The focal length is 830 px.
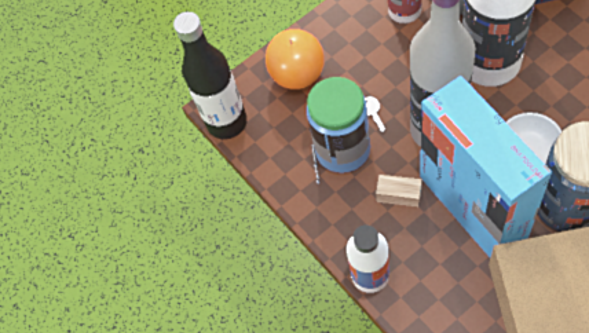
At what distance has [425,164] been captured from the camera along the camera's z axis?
41.95 inches

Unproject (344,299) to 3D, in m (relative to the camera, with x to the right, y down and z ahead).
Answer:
(0.107, 0.284, 1.761)

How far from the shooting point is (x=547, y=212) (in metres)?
1.03

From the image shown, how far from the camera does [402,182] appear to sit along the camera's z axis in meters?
1.09

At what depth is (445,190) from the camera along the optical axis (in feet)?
3.47

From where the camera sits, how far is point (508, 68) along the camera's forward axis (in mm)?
1135

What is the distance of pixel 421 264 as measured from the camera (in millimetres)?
1064

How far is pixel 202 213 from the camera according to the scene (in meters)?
1.89

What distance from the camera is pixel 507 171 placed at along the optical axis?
0.89 metres

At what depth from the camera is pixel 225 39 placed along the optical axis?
2101mm
